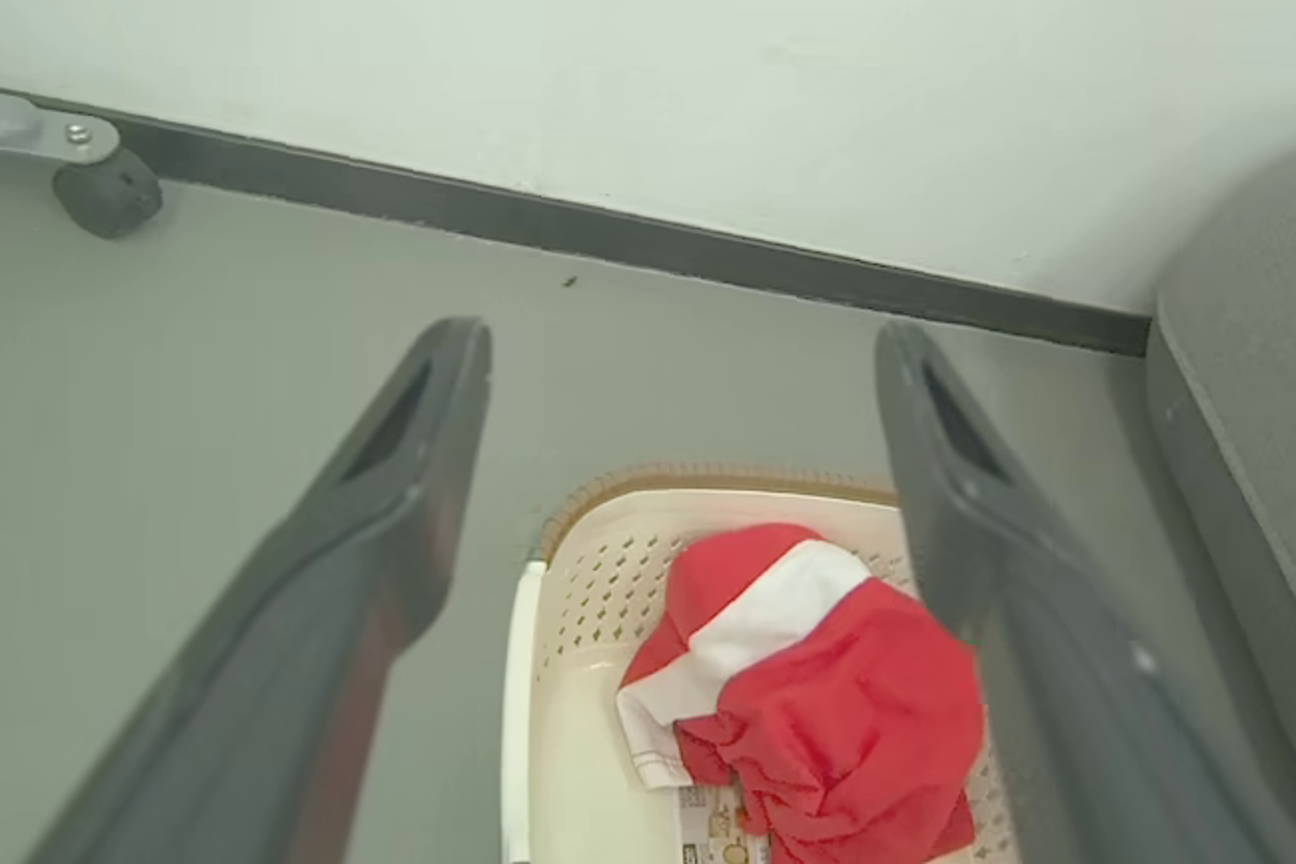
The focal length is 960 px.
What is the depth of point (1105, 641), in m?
0.08
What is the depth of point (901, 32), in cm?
64.0
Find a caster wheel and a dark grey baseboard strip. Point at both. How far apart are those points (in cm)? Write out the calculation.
Caster wheel: pixel (104, 190), depth ≈ 62.6 cm
Dark grey baseboard strip: pixel (220, 160), depth ≈ 69.2 cm
Gap in the image plane ≈ 5.6 cm
Depth gap = 69.2 − 62.6 = 6.6 cm
Distance = √(gap in the image plane² + depth gap²) = √(5.6² + 6.6²) = 8.7 cm
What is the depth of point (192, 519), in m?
0.54
